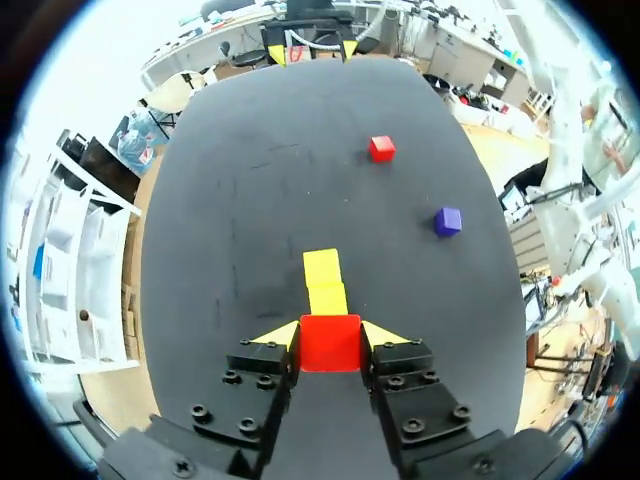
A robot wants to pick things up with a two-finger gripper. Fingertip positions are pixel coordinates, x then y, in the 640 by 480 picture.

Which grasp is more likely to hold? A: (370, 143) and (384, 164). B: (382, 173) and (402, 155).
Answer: A

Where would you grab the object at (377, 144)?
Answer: [[368, 142], [397, 160]]

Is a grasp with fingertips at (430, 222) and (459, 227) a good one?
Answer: Yes

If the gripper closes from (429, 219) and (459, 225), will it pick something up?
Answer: Yes

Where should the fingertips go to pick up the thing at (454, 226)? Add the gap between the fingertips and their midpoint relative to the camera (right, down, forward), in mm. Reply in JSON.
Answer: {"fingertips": [[435, 201], [452, 250]], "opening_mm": 80, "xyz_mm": [170, -29, 279]}

